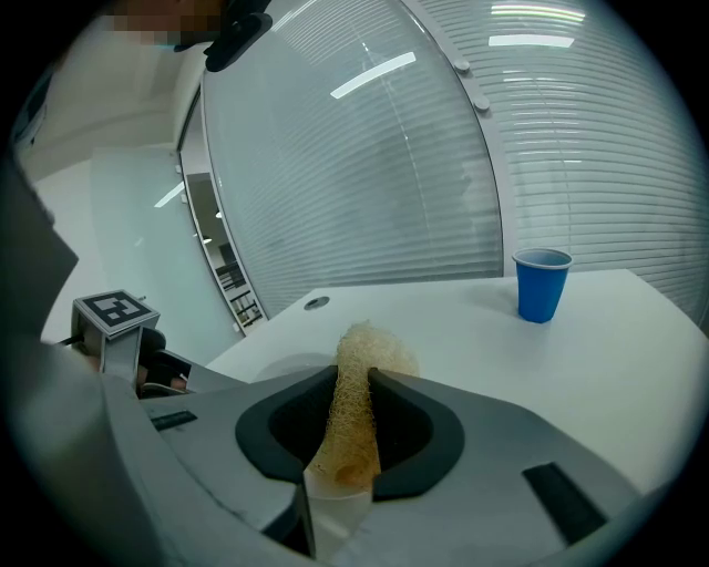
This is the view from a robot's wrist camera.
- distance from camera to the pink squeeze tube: pink squeeze tube not visible
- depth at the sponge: 0.104 metres
